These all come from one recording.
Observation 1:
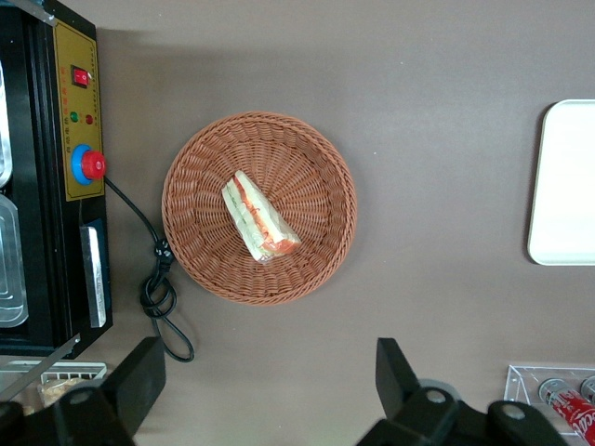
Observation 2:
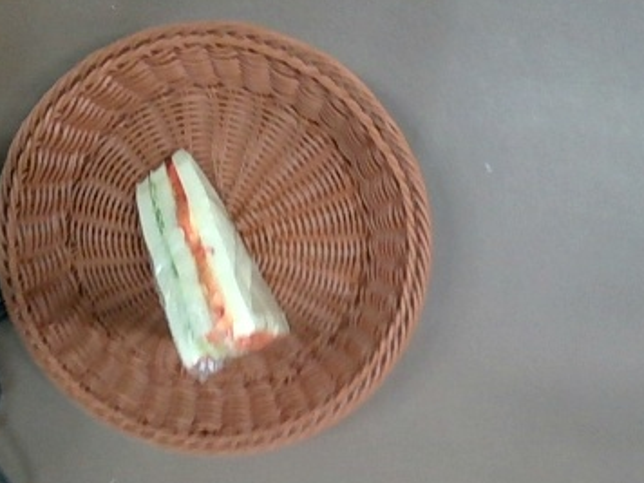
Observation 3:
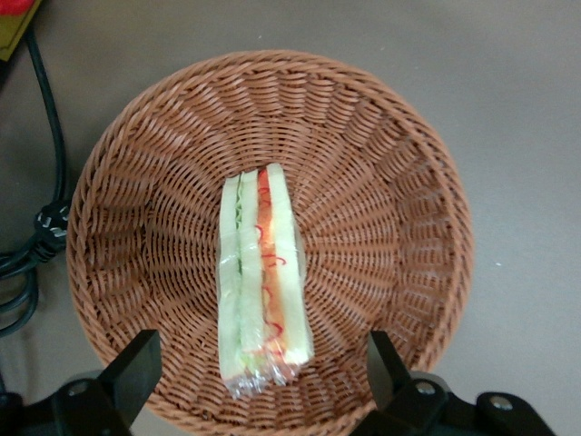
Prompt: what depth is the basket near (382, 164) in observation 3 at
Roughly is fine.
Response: The camera is 283 mm from the basket near (382, 164) in observation 3.

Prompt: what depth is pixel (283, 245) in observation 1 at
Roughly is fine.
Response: The depth is 491 mm.

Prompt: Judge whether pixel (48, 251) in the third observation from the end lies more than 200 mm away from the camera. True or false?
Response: true

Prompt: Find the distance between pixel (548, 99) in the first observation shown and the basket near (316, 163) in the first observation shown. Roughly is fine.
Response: Best guess: 377 mm.

